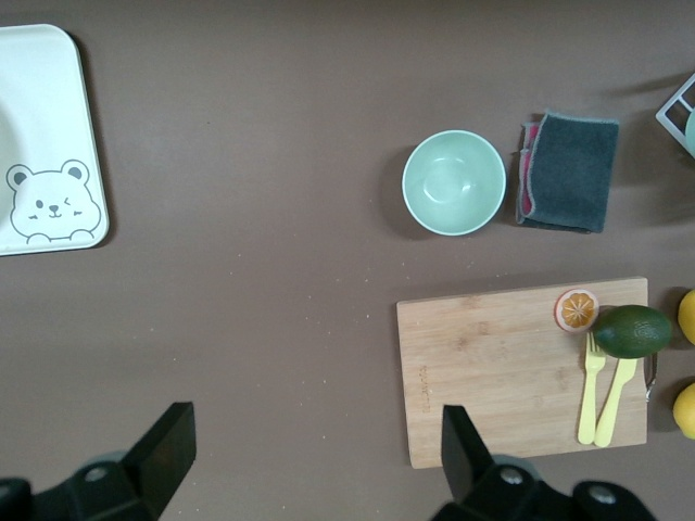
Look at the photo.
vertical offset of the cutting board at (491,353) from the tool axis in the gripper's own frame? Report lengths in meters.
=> down 0.106 m
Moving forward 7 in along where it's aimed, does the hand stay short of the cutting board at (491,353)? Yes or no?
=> yes
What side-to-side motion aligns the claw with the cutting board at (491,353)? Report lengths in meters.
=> right 0.202 m
